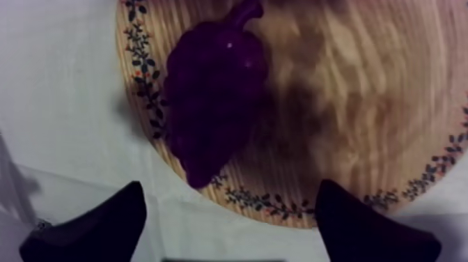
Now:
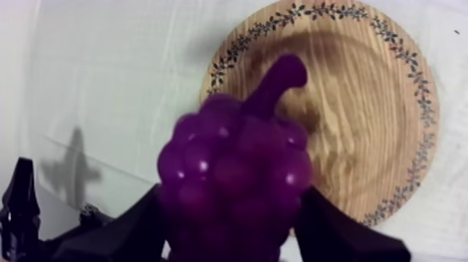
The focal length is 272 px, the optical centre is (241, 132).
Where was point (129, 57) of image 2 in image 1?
[24, 20]
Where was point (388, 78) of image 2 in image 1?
out of view
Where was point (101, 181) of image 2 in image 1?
[42, 192]
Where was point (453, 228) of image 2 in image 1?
out of view
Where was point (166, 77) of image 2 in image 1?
[71, 31]
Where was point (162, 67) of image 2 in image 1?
[63, 19]
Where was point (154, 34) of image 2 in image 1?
out of view
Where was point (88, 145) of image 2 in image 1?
[15, 152]
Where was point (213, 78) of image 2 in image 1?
[132, 10]
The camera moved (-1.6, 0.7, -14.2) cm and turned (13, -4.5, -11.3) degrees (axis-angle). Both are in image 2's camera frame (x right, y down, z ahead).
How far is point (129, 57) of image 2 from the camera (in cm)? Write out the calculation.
Same point in image 1: (24, 20)
Lens distortion: too large to triangulate
Depth by eye ≈ 38.2 cm
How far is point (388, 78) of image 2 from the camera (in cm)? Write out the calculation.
Same point in image 1: out of view, so can't triangulate
Depth by eye ≈ 28.7 cm
